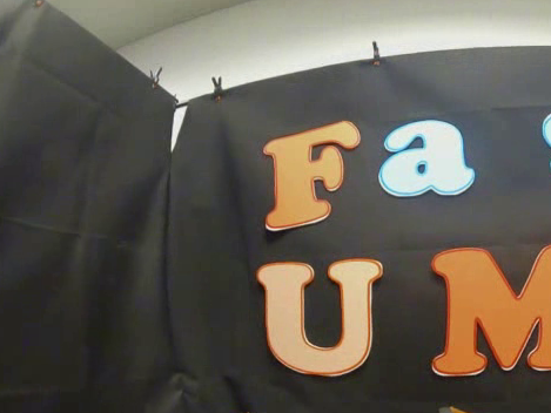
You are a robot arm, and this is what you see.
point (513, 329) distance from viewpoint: 22.6 inches
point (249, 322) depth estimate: 34.6 inches
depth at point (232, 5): 97.6 inches
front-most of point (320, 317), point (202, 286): Point (320, 317)
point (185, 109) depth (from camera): 53.0 inches
